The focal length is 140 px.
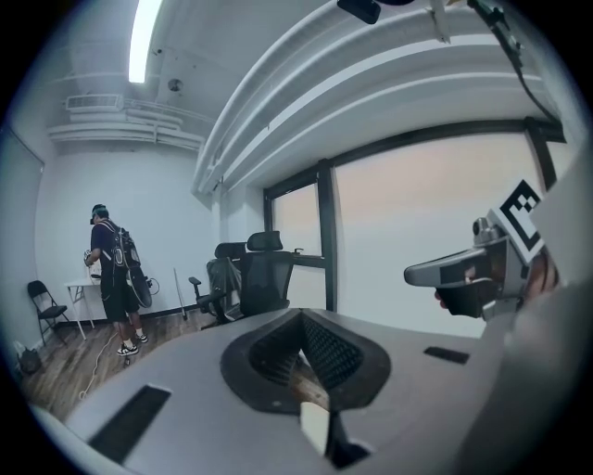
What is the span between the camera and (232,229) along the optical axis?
1.958 m

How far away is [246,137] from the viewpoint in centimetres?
100.4

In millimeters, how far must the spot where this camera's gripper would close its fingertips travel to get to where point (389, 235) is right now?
997

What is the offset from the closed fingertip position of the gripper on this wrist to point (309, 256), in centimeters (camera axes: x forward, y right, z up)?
(123.4, 10.0, -13.7)

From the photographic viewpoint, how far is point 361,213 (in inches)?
39.79

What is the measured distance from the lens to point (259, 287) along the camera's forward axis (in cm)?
110.8

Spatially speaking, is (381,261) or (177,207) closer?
(381,261)

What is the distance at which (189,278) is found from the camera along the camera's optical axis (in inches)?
52.27

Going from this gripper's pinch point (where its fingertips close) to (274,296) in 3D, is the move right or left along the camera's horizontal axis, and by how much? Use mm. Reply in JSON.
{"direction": "left", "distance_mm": 191}

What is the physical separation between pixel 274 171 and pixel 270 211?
1.837 ft

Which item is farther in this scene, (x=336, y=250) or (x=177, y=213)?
(x=177, y=213)

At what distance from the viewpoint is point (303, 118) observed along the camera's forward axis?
0.889m

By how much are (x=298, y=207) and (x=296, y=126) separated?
76.2 centimetres

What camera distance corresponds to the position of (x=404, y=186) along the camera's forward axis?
779mm

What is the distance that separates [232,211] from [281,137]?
129.8 cm

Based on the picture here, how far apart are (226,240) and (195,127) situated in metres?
2.026

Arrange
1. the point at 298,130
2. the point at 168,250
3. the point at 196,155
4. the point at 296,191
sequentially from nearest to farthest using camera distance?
the point at 298,130 < the point at 296,191 < the point at 168,250 < the point at 196,155

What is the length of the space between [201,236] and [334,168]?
2.329m

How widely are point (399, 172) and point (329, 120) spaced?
1.976 ft

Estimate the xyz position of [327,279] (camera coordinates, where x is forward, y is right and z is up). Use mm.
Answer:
(1139, 250, -362)

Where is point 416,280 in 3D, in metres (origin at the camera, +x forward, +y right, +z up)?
(0.142, 0.150, -0.055)

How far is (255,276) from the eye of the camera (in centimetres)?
114.6

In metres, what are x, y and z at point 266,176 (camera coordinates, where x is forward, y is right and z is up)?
(1.419, -0.339, 0.650)

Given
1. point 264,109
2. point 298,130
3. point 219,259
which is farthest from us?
point 219,259

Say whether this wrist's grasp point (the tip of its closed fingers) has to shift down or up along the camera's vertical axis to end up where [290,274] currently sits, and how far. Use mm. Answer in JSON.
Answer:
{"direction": "down", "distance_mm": 237}

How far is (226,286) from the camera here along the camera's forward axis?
48.09 inches

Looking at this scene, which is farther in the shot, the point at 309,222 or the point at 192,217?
the point at 192,217
